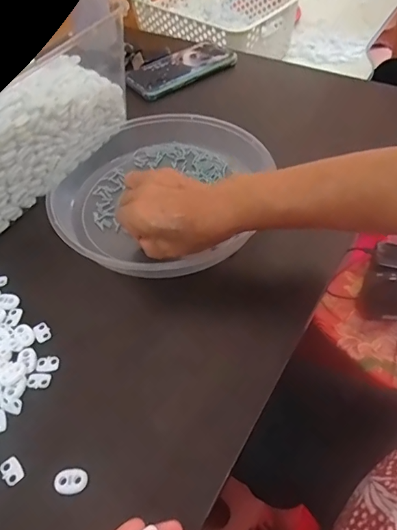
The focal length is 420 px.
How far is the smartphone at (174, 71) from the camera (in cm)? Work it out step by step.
Edge pixels: (134, 91), (230, 49)
Real size parallel to the image plane ≈ 15.8 cm
Size in the image = sqrt((230 - 134)^2 + (91 - 49)^2) = 105 px
Distance from the camera = focal length * real size / size in the image = 420 * 15.8 / 105 = 63.2 cm
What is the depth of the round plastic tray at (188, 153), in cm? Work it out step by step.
Edge pixels: (75, 168), (275, 166)
Real size parallel to the image plane ≈ 21.7 cm
Size in the image = sqrt((275 - 75)^2 + (168 - 166)^2) = 200 px
Distance from the camera = focal length * real size / size in the image = 420 * 21.7 / 200 = 45.6 cm
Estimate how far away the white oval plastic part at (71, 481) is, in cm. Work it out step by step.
Edge pixels: (53, 481), (88, 481)
Real size parallel to the image plane ≈ 2.4 cm
Size in the image = 88 - 53 = 35 px
Distance from the camera = focal length * real size / size in the image = 420 * 2.4 / 35 = 28.8 cm
